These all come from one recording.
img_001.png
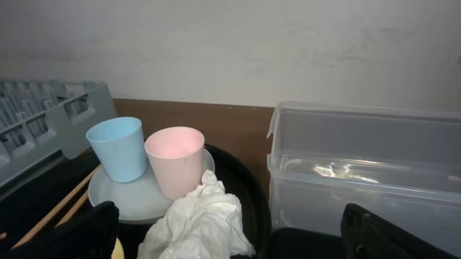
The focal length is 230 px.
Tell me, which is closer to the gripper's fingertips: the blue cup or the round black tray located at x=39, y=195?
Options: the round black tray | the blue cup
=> the blue cup
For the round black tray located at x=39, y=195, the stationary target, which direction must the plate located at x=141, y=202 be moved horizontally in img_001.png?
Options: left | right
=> left
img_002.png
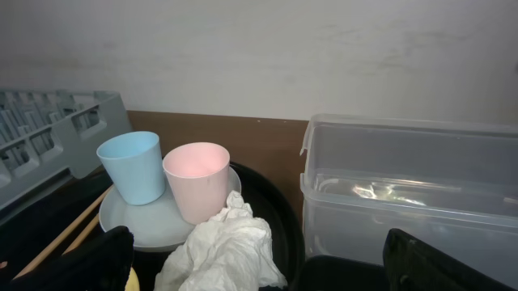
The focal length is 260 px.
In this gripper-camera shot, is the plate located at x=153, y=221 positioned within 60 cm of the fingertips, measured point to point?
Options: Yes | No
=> Yes
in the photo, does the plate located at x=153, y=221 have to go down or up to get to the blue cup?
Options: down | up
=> up
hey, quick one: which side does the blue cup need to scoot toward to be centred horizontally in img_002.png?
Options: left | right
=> right
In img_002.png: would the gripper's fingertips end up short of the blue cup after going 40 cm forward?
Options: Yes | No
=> No
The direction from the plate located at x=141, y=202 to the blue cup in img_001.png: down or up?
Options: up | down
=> up
